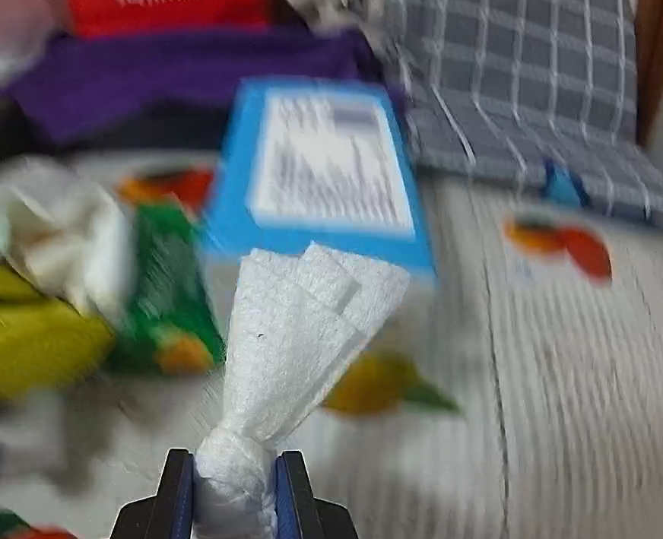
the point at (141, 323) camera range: 19.7 centimetres
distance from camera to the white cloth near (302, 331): 12.1 centimetres
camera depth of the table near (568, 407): 19.7 centimetres
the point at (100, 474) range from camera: 15.2 centimetres
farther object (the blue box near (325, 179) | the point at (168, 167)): the point at (168, 167)
